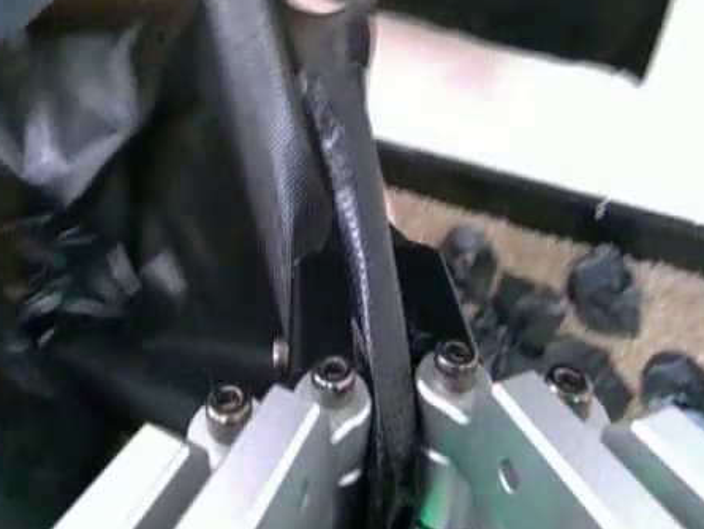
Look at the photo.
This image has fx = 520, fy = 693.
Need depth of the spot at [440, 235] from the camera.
54.6 cm
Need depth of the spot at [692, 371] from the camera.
46.3 cm
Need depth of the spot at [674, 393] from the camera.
45.4 cm
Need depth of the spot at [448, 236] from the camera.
54.2 cm
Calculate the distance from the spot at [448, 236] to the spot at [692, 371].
22.2 cm
